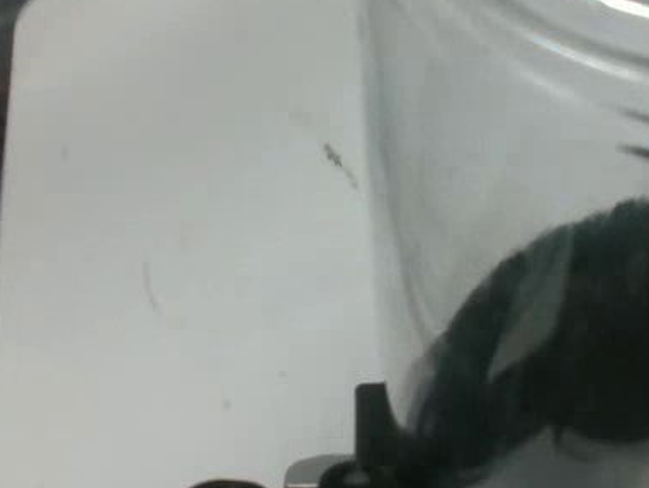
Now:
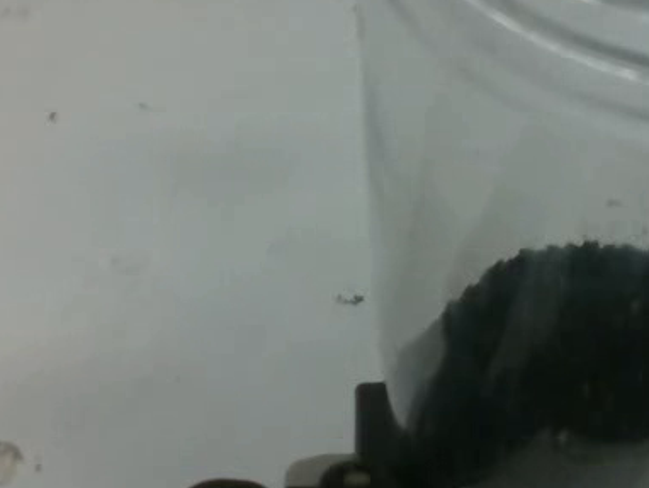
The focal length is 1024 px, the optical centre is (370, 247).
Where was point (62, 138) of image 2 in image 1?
[239, 421]
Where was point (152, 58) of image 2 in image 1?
[278, 332]
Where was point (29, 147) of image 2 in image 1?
[220, 436]
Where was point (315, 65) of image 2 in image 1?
[391, 296]
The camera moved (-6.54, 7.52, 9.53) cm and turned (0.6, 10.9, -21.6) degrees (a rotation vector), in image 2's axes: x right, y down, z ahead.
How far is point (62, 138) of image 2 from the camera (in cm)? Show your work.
In image 1: (239, 421)
Lens distortion: small
With the camera's turn undone = (239, 421) rotated by (-0.6, -10.9, 21.6) degrees = (-23, 340)
Parallax in y = 340 − 138 = 202 px
Pixels from centre = 340 − 247 = 93 px
Depth = (focal length × move down − pixels from centre × move ahead) / parallax = (1024 × 7.52 − 93 × 9.53) / 202 = (7700.48 − 886.29) / 202 = 6814.19 / 202 = 33.7 cm
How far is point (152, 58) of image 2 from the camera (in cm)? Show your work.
In image 1: (278, 332)
Lens distortion: small
With the camera's turn undone = (278, 332) rotated by (-0.6, -10.9, 21.6) degrees = (52, 267)
Parallax in y = 267 − 58 = 209 px
Pixels from centre = 267 − 247 = 20 px
Depth = (focal length × move down − pixels from centre × move ahead) / parallax = (1024 × 7.52 − 20 × 9.53) / 209 = (7700.48 − 190.6) / 209 = 7509.88 / 209 = 35.9 cm
